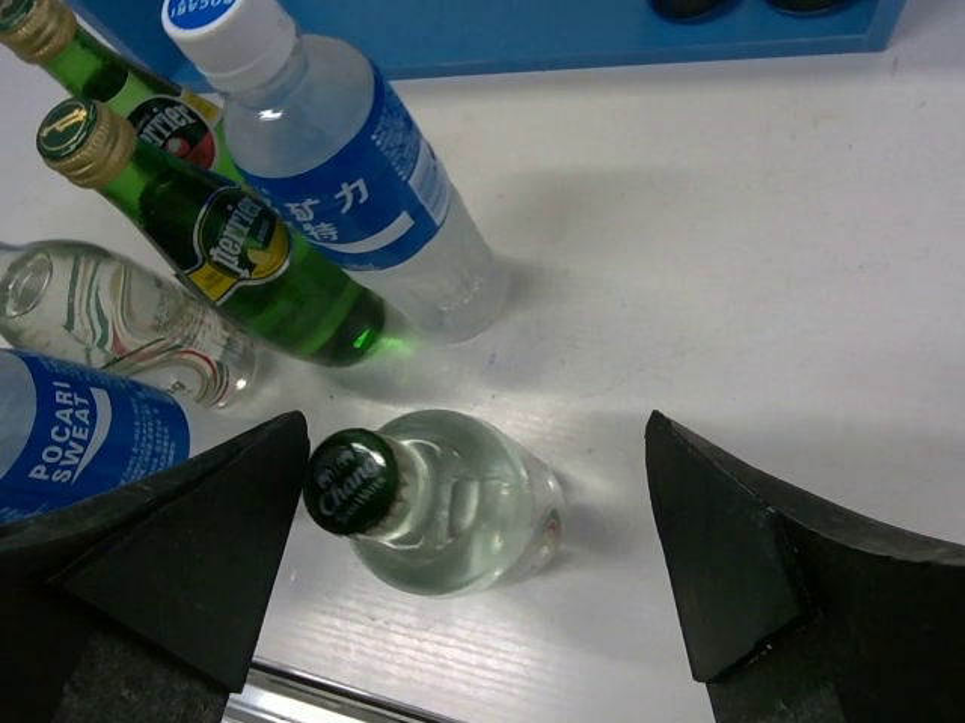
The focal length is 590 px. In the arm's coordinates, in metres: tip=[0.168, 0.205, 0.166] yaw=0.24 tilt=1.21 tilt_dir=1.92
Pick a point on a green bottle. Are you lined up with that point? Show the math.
Green bottle: pixel (226, 244)
Going straight down, the gripper lands at: (580, 491)
Gap right in the picture ≈ -0.125 m
Gap up in the picture ≈ 0.093 m
Picture right, in the arm's axes = (cos(yaw), sin(yaw)) = (cos(0.24), sin(0.24)) = (0.971, 0.238)
Picture up, in the arm's axes = (-sin(yaw), cos(yaw)) = (-0.238, 0.971)
Move = gap right × picture right + gap up × picture up = -0.125 × (0.971, 0.238) + 0.093 × (-0.238, 0.971) = (-0.144, 0.061) m
New position = tip + move = (0.168, 0.205) + (-0.144, 0.061) = (0.024, 0.266) m
Distance to move = √((-0.144)² + 0.061²) = 0.156 m
Lined up (within 0.02 m)? 0.156 ≥ 0.02, so no
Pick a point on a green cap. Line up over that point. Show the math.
Green cap: pixel (350, 490)
Going straight down, the gripper lands at: (580, 491)
Gap right in the picture ≈ -0.027 m
Gap up in the picture ≈ -0.015 m
Picture right, in the arm's axes = (cos(yaw), sin(yaw)) = (cos(0.24), sin(0.24)) = (0.971, 0.238)
Picture up, in the arm's axes = (-sin(yaw), cos(yaw)) = (-0.238, 0.971)
Move = gap right × picture right + gap up × picture up = -0.027 × (0.971, 0.238) + (-0.015) × (-0.238, 0.971) = (-0.023, -0.021) m
New position = tip + move = (0.168, 0.205) + (-0.023, -0.021) = (0.145, 0.184) m
Distance to move = √((-0.023)² + (-0.021)²) = 0.031 m
Lined up before moving (within 0.02 m)? 0.031 ≥ 0.02, so no
